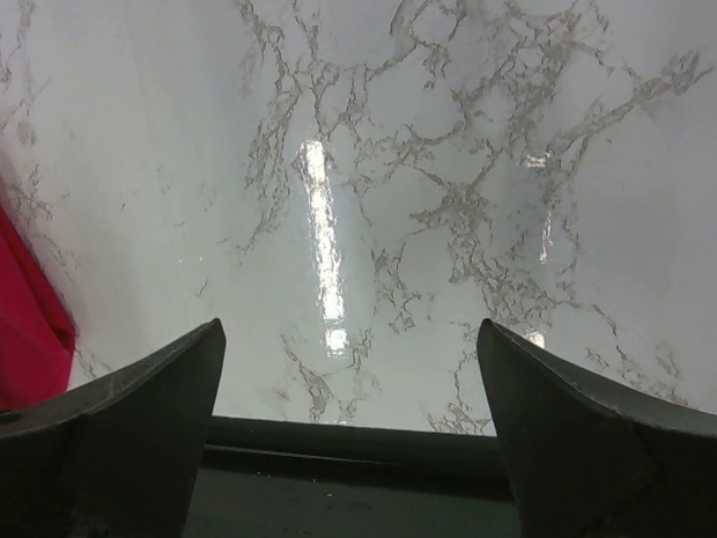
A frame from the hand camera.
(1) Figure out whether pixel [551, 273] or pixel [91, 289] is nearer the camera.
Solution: Pixel [551, 273]
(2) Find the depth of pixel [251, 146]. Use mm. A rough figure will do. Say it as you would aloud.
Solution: Two hundred fourteen millimetres
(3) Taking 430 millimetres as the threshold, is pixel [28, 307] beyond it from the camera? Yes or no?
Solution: No
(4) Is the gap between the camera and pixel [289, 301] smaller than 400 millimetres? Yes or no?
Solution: Yes
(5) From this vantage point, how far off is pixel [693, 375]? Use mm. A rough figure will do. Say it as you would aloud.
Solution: One hundred ninety-four millimetres
